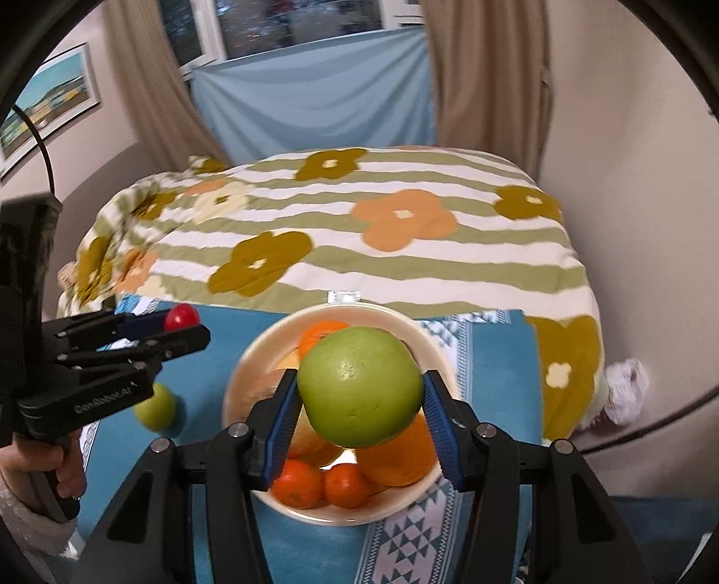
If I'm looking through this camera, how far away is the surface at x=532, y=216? About 631 millimetres.
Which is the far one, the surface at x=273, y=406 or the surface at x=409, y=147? The surface at x=409, y=147.
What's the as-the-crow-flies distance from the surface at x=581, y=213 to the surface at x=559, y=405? About 731 millimetres.
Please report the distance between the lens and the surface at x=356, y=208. About 760 millimetres.
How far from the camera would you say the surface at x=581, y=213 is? About 687 millimetres.
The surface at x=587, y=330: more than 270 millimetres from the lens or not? Yes.
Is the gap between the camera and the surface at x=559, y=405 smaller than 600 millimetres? Yes.
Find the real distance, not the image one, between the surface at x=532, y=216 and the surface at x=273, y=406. About 802 millimetres.
